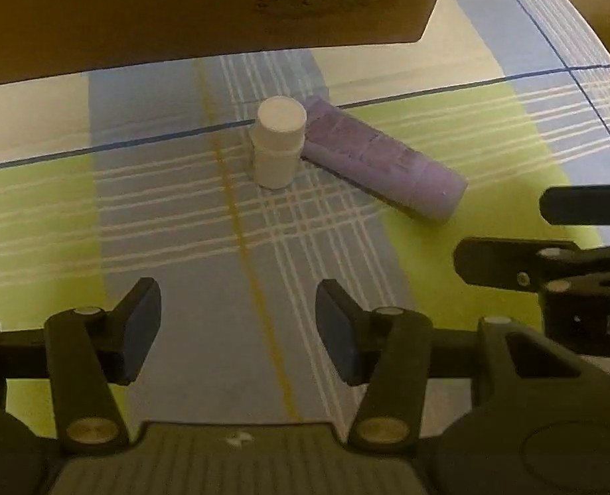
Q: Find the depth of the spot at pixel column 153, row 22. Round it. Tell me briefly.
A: 10 in or so.
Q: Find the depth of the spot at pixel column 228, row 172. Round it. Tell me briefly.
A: 10 in or so.
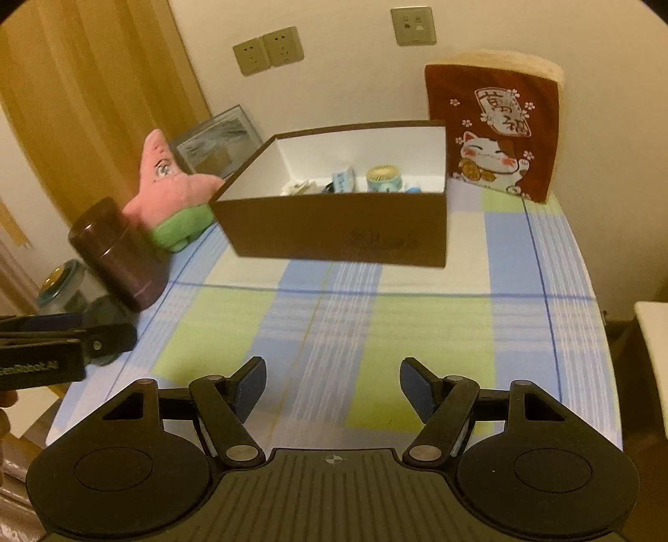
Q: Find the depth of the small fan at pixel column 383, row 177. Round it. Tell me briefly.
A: 20 in or so.
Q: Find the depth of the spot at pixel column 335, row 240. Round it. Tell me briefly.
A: 17 in or so.
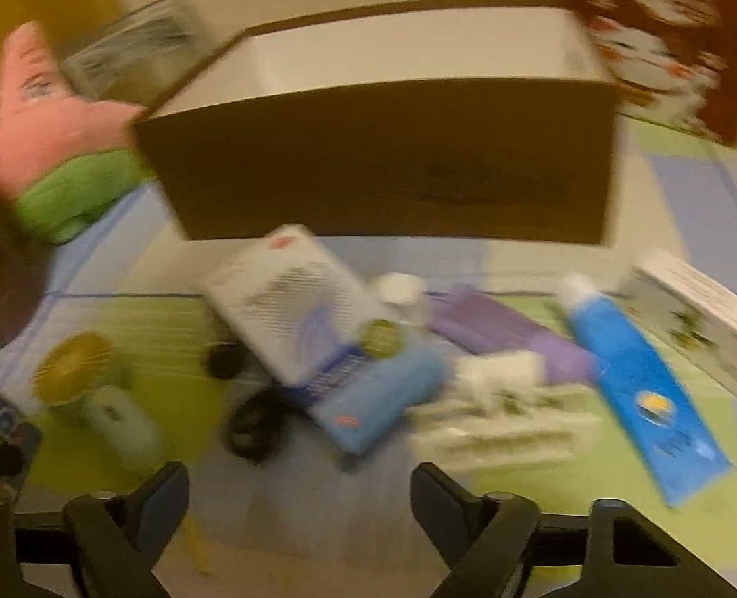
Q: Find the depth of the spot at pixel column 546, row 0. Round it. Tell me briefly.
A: 16 in or so.
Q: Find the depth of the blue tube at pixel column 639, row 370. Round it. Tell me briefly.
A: 9 in or so.
